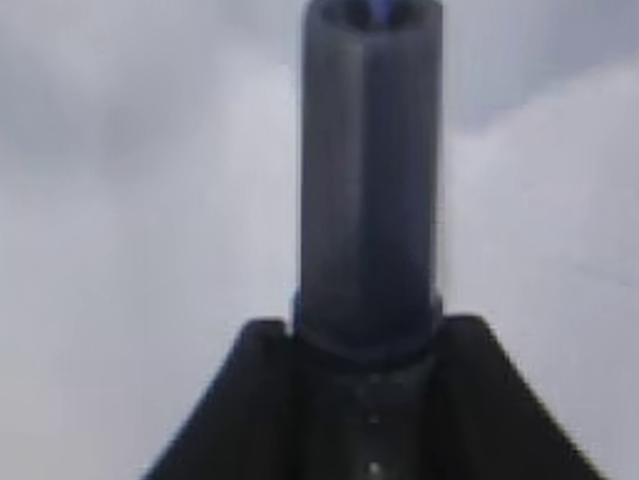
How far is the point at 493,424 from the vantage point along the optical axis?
96mm

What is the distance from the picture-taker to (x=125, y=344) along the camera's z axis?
176 mm

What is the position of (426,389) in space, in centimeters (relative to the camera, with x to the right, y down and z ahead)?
(0.9, 1.3, 10.8)

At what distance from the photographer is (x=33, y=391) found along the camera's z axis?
7.16 inches

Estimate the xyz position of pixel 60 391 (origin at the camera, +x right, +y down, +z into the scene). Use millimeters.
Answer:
(-37, 21, 181)

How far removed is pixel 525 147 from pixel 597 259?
0.019 meters

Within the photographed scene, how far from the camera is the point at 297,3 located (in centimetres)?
14.6

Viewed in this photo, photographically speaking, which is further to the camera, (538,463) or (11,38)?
(11,38)

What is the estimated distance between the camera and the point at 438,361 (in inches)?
4.22

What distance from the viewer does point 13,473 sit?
19.0cm

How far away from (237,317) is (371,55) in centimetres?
8.0

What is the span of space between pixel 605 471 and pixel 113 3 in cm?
9.6

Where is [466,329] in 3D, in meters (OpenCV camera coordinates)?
(0.014, 0.008, 0.114)

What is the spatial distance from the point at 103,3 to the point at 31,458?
74 millimetres

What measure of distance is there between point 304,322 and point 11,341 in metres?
0.079

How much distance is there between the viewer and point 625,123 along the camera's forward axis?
151 mm

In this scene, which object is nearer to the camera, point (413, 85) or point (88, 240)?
point (413, 85)

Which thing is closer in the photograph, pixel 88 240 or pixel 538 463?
pixel 538 463

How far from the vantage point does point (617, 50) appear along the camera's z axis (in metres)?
0.146

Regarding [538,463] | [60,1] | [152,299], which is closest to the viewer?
[538,463]

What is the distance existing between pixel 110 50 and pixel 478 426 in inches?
3.08

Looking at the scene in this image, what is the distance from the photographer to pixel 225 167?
0.160 meters

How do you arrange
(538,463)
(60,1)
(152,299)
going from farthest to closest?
(152,299), (60,1), (538,463)
